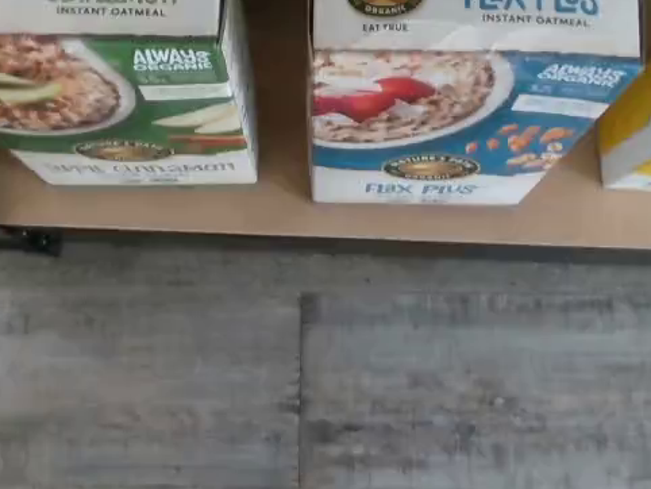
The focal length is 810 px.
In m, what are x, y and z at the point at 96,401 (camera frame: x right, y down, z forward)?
(-0.157, 0.108, 0.561)

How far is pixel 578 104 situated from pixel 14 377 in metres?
0.417

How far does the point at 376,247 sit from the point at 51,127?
0.236m

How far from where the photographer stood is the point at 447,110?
35.5cm

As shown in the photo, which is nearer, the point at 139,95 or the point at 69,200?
the point at 139,95

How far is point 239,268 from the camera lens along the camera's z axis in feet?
1.884

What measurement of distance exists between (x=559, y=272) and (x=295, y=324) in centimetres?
19.0

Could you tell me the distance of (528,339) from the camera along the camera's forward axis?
1.857 ft

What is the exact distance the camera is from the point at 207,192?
0.501m

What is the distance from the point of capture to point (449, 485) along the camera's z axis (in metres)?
0.551

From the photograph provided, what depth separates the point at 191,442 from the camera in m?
0.556

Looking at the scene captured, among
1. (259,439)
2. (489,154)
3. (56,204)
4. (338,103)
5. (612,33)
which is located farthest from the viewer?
(259,439)

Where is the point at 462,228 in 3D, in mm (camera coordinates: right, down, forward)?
(85, -10, 504)

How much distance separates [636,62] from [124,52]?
19.0 cm

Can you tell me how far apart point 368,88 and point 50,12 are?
124 mm

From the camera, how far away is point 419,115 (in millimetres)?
359

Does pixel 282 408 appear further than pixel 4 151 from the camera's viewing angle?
Yes

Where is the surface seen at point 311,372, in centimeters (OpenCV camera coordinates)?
(-1.0, 8.8, 56.3)

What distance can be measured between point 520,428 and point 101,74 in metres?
0.375

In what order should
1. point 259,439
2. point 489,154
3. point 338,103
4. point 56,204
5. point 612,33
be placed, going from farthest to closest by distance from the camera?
point 259,439 > point 56,204 > point 489,154 > point 338,103 > point 612,33

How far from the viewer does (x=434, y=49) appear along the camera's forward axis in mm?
301

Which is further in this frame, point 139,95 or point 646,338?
point 646,338

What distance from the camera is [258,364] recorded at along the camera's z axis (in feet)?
1.850
